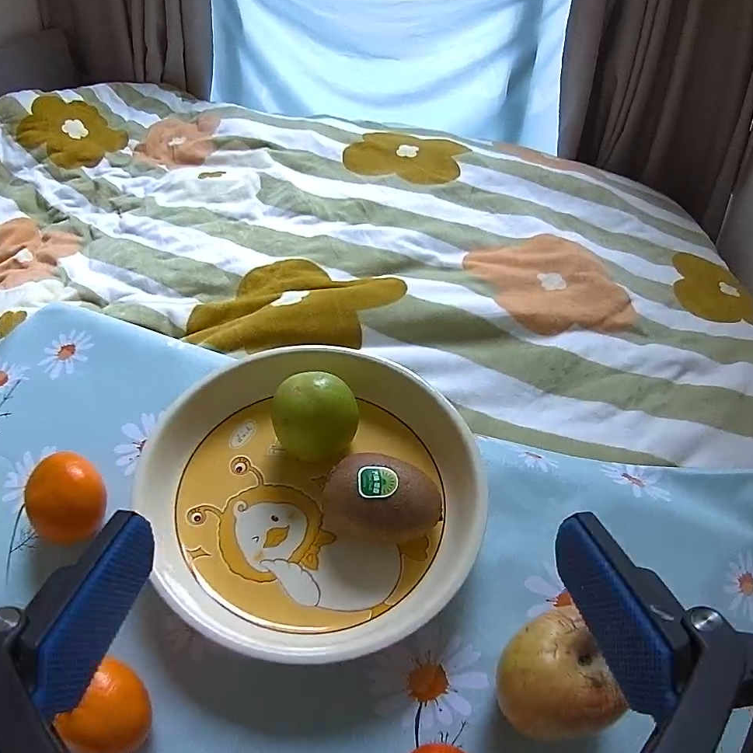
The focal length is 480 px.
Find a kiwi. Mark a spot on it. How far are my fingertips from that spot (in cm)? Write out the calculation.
Where the fingertips would meet: at (355, 514), depth ≈ 12.9 cm
Kiwi: at (382, 498), depth ≈ 24.0 cm
Ahead = object depth − fingertip depth = 24.0 − 12.9 = 11.1 cm
Right of the fingertips ≈ 1.5 cm
Down from the fingertips ≈ 2.3 cm
Straight-line distance = √(ahead² + right² + down²) = √(11.1² + 1.5² + 2.3²) = 11.4 cm
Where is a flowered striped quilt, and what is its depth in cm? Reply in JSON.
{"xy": [546, 291], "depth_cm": 68.4}
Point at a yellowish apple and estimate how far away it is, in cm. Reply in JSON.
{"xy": [555, 685], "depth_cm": 16.1}
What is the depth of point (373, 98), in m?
1.28
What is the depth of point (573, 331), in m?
0.64
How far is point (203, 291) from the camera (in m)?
0.71
